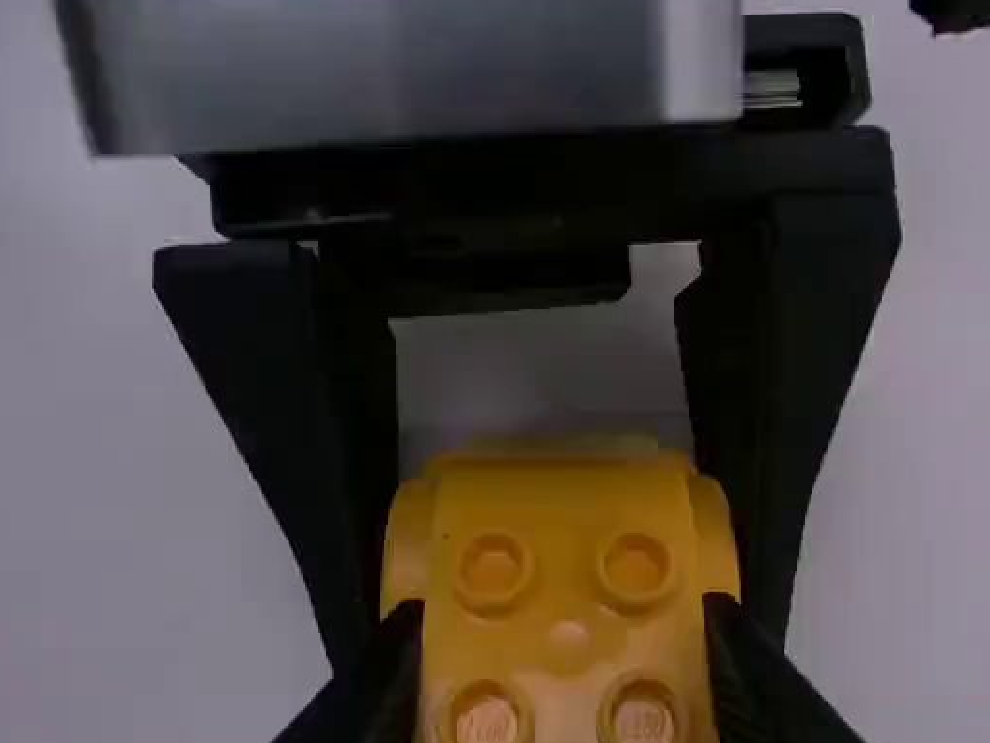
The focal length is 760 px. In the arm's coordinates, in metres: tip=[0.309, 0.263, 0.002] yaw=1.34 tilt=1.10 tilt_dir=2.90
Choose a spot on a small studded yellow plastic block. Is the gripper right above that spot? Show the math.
Small studded yellow plastic block: at (562, 562)
Spot straight below the gripper: (573, 641)
Gap right in the image ~ -0.001 m
Gap up in the image ~ 0.006 m
Image right, in the arm's axes = (cos(yaw), sin(yaw)) = (cos(1.34), sin(1.34)) = (0.229, 0.973)
Image up, in the arm's axes = (-sin(yaw), cos(yaw)) = (-0.973, 0.229)
Move = gap right * image right + gap up * image up = -0.001 * (0.229, 0.973) + 0.006 * (-0.973, 0.229) = (-0.006, 0.000) m
Goal = tip + move = (0.309, 0.263) + (-0.006, 0.000) = (0.303, 0.263) m
Length of the move = sqrt((-0.006)**2 + 0.000**2) = 0.006 m
Lined up (within 0.02 m)? 0.006 < 0.02, so yes
